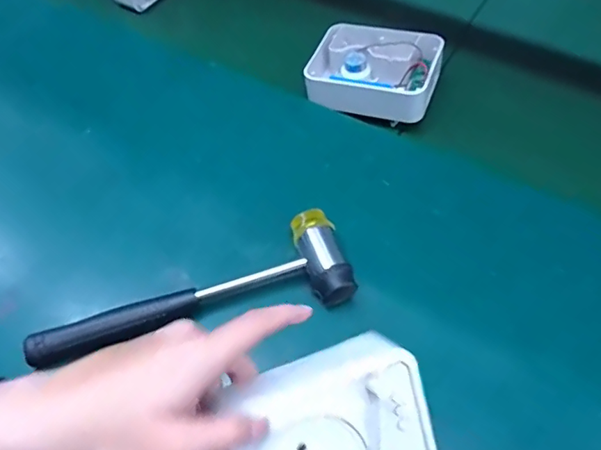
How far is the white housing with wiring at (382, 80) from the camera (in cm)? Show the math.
Endpoints: (302, 72), (440, 72)
Actual size ≈ 14.6 cm
Size in the image = 440 - 302 = 138 px
Focal length ≈ 510 px
Distance from the camera = focal length * actual size / size in the image = 510 * 14.6 / 138 = 54.0 cm
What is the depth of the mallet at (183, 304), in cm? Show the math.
Endpoints: (28, 365), (335, 227)
Actual size ≈ 26.6 cm
Size in the image = sqrt((335 - 28)^2 + (365 - 227)^2) = 337 px
Distance from the camera = focal length * actual size / size in the image = 510 * 26.6 / 337 = 40.3 cm
